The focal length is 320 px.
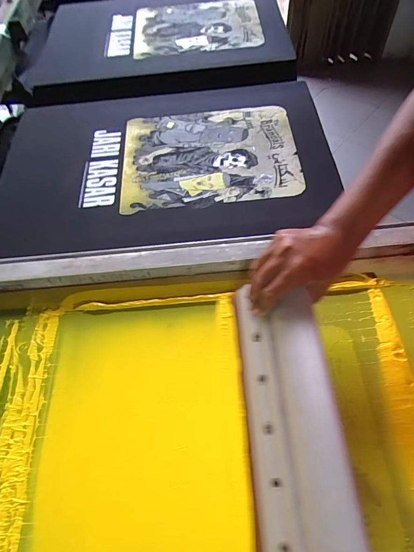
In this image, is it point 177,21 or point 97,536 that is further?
point 177,21

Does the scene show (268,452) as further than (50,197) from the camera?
No

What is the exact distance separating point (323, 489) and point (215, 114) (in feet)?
2.177

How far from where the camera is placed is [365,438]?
0.331 m

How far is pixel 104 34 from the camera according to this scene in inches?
34.40

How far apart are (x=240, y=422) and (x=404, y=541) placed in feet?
0.636

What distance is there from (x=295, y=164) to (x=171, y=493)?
534 millimetres

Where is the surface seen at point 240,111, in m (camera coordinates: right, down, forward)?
(0.069, -0.323, 0.671)

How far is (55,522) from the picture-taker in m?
0.322

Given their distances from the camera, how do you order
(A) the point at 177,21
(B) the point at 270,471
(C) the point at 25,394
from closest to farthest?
(B) the point at 270,471, (C) the point at 25,394, (A) the point at 177,21

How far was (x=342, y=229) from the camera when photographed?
14.14 inches

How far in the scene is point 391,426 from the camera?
0.336 meters

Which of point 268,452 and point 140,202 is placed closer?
point 268,452

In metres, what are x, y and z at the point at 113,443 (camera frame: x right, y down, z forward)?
(-0.107, 0.194, 0.361)

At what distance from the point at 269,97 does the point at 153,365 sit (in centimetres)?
59.1

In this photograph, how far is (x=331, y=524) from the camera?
238mm

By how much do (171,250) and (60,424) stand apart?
0.262 m

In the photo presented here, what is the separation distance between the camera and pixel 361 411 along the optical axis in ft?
1.135

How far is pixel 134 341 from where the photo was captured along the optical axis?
42.2 cm

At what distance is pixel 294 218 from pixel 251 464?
0.362m

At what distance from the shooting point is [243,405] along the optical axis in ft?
1.152

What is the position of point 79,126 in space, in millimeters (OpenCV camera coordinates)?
(-249, -291, 684)

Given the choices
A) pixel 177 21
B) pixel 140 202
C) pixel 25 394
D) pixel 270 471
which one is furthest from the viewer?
pixel 177 21
